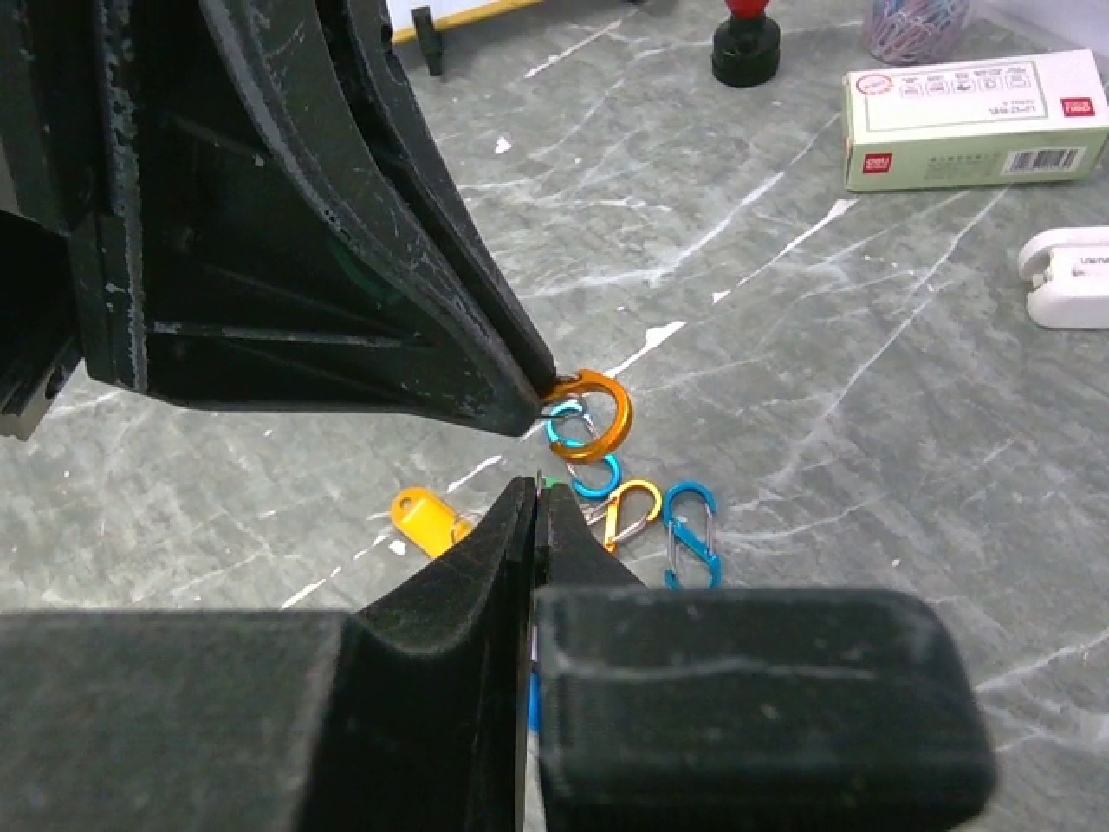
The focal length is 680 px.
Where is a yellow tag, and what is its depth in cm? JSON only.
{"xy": [421, 515], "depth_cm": 31.8}
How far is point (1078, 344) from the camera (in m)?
0.30
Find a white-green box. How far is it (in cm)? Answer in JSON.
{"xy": [1007, 120], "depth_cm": 32.0}
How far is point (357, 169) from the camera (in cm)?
10.0
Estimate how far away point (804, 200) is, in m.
0.37
